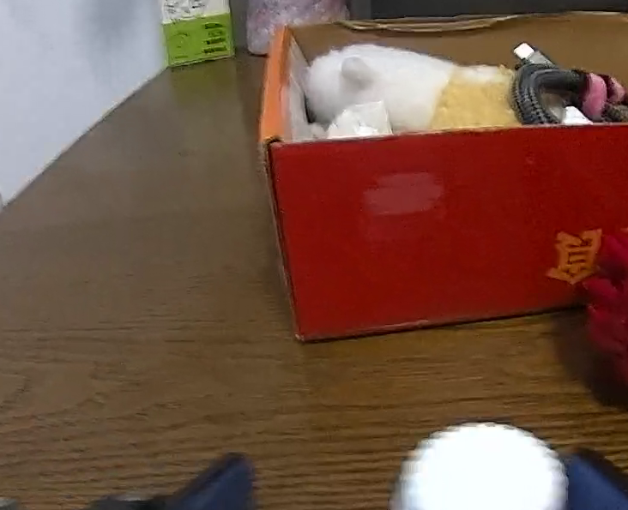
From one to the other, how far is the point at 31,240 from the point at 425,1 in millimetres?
442

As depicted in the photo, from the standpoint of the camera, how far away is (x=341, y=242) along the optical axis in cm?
19.7

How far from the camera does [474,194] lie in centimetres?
18.7

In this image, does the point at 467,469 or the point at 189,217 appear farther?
the point at 189,217

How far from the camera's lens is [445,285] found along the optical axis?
0.21 m

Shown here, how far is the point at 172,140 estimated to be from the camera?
1.454 feet

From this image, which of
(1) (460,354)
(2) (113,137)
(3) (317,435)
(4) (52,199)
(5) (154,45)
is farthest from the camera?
(5) (154,45)

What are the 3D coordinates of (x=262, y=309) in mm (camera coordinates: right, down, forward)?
(-20, 21, 244)

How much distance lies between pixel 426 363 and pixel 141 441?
9.5cm

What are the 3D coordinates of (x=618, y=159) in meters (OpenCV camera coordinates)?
(0.093, -0.031, 0.181)

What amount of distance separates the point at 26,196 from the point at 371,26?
245 millimetres

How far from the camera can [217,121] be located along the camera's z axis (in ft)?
1.53

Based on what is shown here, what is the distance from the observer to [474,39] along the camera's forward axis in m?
0.39

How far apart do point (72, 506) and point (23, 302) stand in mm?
133

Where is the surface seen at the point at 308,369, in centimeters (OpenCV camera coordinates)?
(-0.2, 3.8, 21.0)

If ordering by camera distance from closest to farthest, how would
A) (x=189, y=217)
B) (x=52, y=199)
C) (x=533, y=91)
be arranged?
(x=533, y=91) → (x=189, y=217) → (x=52, y=199)

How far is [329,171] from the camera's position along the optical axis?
0.601 ft

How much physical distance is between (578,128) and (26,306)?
9.32 inches

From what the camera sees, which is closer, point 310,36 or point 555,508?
point 555,508

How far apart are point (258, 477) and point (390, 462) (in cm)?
3.8

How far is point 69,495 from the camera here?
0.17 metres

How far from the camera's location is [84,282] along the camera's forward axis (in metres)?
0.28
